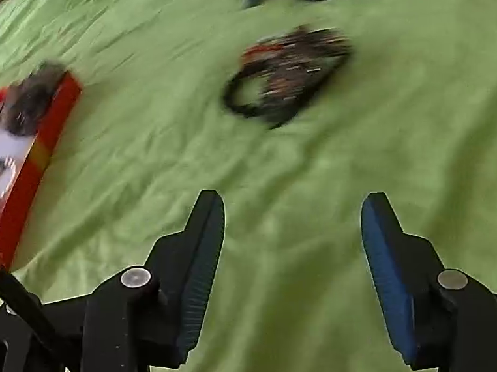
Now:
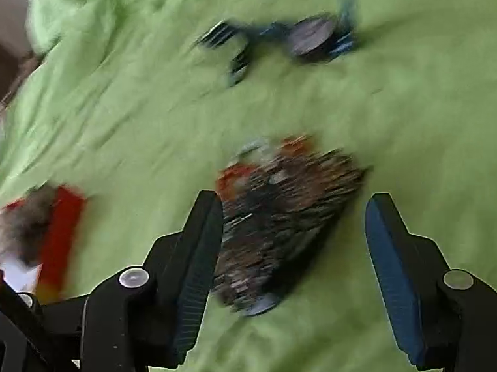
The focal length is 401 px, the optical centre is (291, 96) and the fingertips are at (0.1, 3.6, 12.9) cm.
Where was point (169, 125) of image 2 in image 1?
[188, 30]
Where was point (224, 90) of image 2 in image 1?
[242, 9]
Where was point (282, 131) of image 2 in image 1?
[293, 31]
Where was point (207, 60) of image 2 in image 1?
out of view
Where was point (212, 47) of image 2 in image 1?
out of view
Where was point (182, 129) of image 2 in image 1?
[202, 32]
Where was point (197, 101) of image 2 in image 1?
[217, 16]
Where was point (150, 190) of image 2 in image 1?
[171, 68]
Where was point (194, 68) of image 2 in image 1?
out of view
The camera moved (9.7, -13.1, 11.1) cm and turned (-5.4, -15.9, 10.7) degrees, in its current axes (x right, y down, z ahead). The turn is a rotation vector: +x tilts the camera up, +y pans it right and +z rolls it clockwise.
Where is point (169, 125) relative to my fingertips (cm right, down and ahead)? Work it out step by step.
Match in image 1: (188, 30)
Lens distortion: small
With the camera's turn undone = (188, 30) rotated by (5.4, 15.9, -10.7) degrees = (286, 3)
Shift in y = 3 - 125 = -122 px
Pixels from centre = 3 - 96 = -93 px
Depth = (focal length * move down - pixels from centre * move ahead) / shift = (401 * (-13.1) - (-93) * 11.1) / (-122) = (-5253.1 - (-1032.3)) / (-122) = -4220.8 / (-122) = 34.6 cm
Right of the camera ~ -10.9 cm
Down from the camera ~ 2.5 cm
Offset = (right, down, depth) - fingertips = (-10.9, 2.5, 34.6) - (0.1, 3.6, 12.9) = (-11.0, -1.1, 21.7) cm
Between the fingers? no
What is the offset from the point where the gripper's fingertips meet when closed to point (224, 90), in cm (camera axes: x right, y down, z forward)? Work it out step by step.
Match in image 1: (242, 9)
Lens distortion: small
With the camera's turn undone = (242, 9) rotated by (5.4, 15.9, -10.7) degrees = (334, -31)
Shift in y = -31 - 90 = -121 px
Pixels from centre = -31 - 96 = -127 px
Depth = (focal length * move down - pixels from centre * move ahead) / shift = (401 * (-13.1) - (-127) * 11.1) / (-121) = (-5253.1 - (-1409.7)) / (-121) = -3843.4 / (-121) = 31.8 cm
Right of the camera = (x - centre x) * depth / focal length = (224 - 291) * 31.8 / 401 = -5.3 cm
Down from the camera = (y - centre y) * depth / focal length = (90 - 96) * 31.8 / 401 = -0.5 cm
Offset = (right, down, depth) - fingertips = (-5.3, -0.5, 31.8) - (0.1, 3.6, 12.9) = (-5.4, -4.1, 18.9) cm
Between the fingers? no
